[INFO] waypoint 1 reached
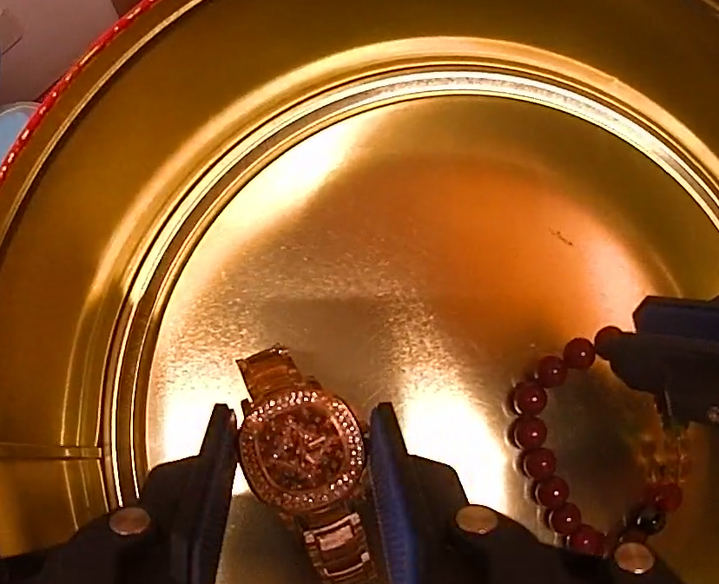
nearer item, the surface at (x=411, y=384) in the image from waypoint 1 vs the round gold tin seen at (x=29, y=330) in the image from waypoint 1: The round gold tin seen at (x=29, y=330) in the image from waypoint 1.
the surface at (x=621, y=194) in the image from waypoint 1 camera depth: 7 inches.
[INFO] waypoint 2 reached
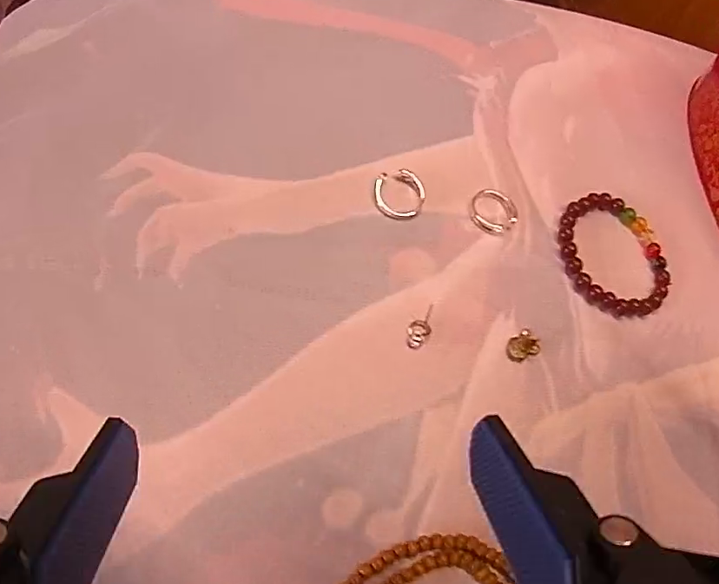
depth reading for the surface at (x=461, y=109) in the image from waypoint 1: 7 inches.
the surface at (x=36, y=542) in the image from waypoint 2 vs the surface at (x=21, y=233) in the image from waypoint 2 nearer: The surface at (x=36, y=542) in the image from waypoint 2.
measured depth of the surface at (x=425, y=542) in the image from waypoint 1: 3 inches.
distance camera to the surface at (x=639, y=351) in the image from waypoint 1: 5 inches.
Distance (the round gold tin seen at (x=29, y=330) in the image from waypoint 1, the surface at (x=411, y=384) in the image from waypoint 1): 4 inches.
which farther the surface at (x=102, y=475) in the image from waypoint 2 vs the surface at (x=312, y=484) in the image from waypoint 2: The surface at (x=312, y=484) in the image from waypoint 2.
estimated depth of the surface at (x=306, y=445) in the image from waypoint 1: 5 inches.
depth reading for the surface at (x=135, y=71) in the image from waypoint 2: 9 inches.
